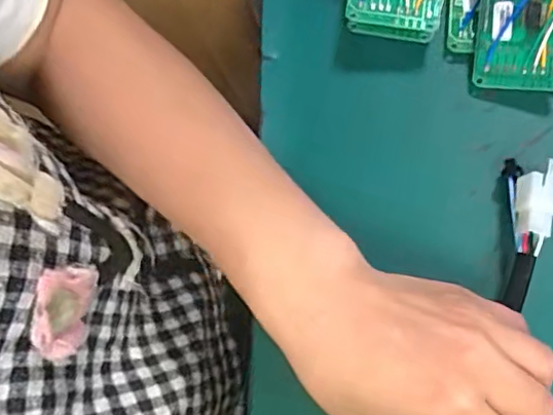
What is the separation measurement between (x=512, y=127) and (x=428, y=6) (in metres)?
0.077

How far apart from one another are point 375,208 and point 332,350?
124 mm

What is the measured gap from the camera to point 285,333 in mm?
229

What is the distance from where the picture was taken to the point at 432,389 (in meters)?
0.198

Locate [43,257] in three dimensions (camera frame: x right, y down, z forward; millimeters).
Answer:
(-80, 21, 242)

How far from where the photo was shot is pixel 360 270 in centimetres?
23.8

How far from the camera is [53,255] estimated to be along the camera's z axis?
0.246 m

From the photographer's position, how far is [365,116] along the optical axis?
0.329m

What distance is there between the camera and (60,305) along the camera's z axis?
24.3 centimetres

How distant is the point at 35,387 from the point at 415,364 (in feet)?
0.474

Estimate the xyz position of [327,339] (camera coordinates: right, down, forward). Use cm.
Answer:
(2.0, 5.0, 21.6)

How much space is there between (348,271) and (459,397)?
0.068 m

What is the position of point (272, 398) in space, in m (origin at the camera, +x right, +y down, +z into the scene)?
(0.000, 0.091, 0.276)

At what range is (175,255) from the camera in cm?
36.1

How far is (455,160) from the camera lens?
30.5 cm

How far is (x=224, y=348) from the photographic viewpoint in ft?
1.189
